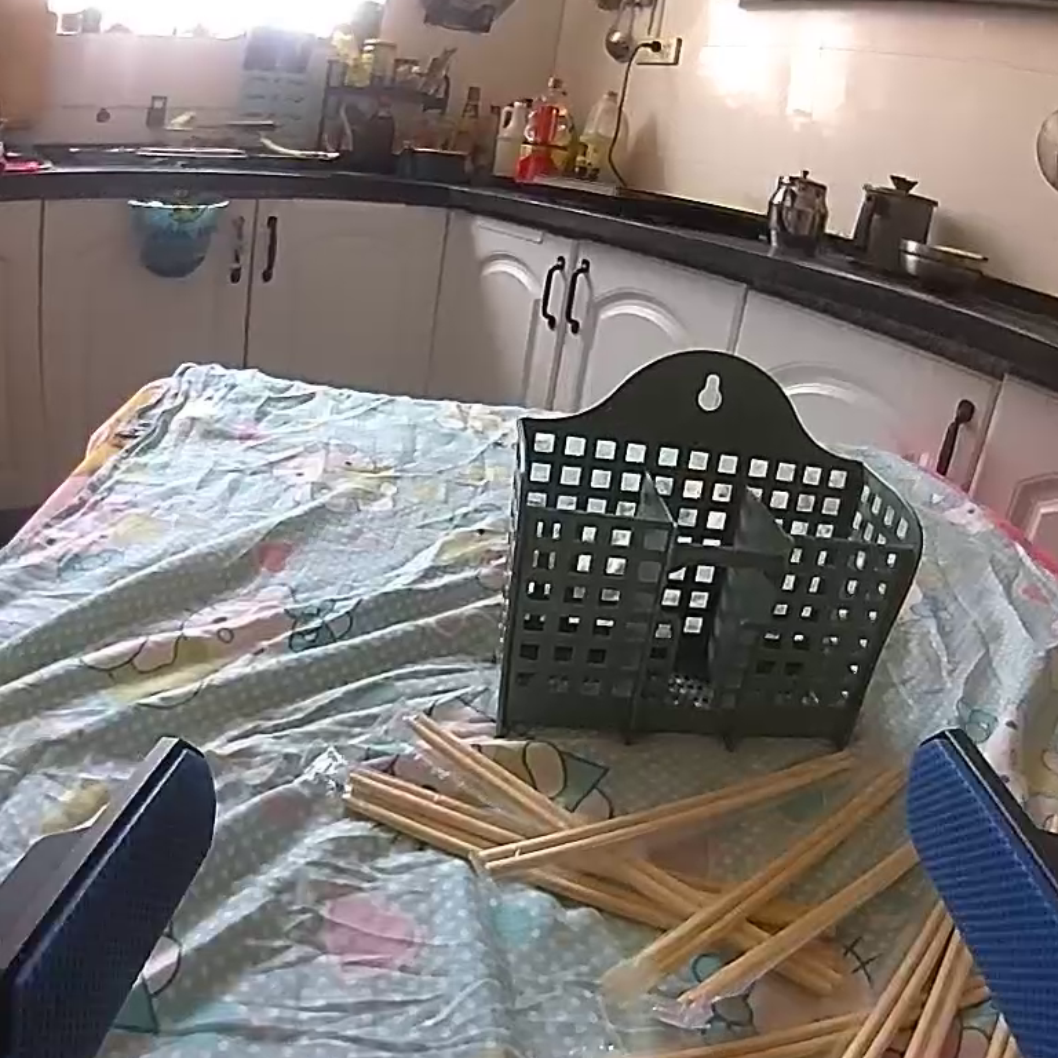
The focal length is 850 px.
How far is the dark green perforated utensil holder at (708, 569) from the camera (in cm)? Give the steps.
Actual size ≈ 17.7 cm
Edges: (706, 736), (718, 353)
Size in pixels = √((718 - 706)² + (736 - 353)²) = 383 px
Depth = focal length × actual size / size in pixels = 850 × 17.7 / 383 = 39.3 cm
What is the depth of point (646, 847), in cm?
30.4
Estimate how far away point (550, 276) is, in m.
1.425
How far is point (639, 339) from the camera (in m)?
1.277
